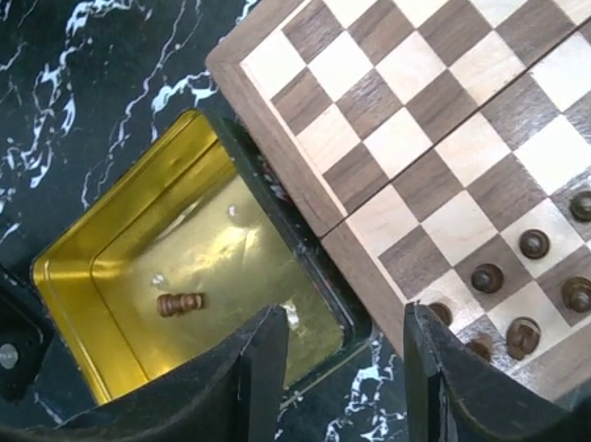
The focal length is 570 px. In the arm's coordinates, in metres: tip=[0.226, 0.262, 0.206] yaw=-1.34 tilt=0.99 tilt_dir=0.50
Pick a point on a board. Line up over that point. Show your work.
Board: at (561, 113)
Going straight down, the gripper lands at: (467, 300)
Offset right in the picture ~ 0.051 m
Offset up in the picture ~ 0.093 m
Picture right, in the arm's axes = (cos(yaw), sin(yaw)) = (cos(-1.34), sin(-1.34)) = (0.229, -0.973)
Picture up, in the arm's axes = (-sin(yaw), cos(yaw)) = (0.973, 0.229)
Move = offset right * picture right + offset up * picture up = 0.051 * (0.229, -0.973) + 0.093 * (0.973, 0.229) = (0.102, -0.028) m
Target = tip + move = (0.226, 0.262) + (0.102, -0.028) = (0.328, 0.234) m
Length of the move = sqrt(0.102**2 + (-0.028)**2) = 0.106 m
Lined up already (within 0.02 m)? 0.106 >= 0.02, so no
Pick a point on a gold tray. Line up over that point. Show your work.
Gold tray: at (175, 234)
Going straight down, the gripper lands at: (467, 300)
Offset right in the picture ~ -0.205 m
Offset up in the picture ~ 0.044 m
Picture right, in the arm's axes = (cos(yaw), sin(yaw)) = (cos(-1.34), sin(-1.34)) = (0.229, -0.973)
Picture up, in the arm's axes = (-sin(yaw), cos(yaw)) = (0.973, 0.229)
Move = offset right * picture right + offset up * picture up = -0.205 * (0.229, -0.973) + 0.044 * (0.973, 0.229) = (-0.004, 0.210) m
Target = tip + move = (0.226, 0.262) + (-0.004, 0.210) = (0.222, 0.472) m
Length of the move = sqrt((-0.004)**2 + 0.210**2) = 0.210 m
Lined up already (within 0.02 m)? 0.210 >= 0.02, so no
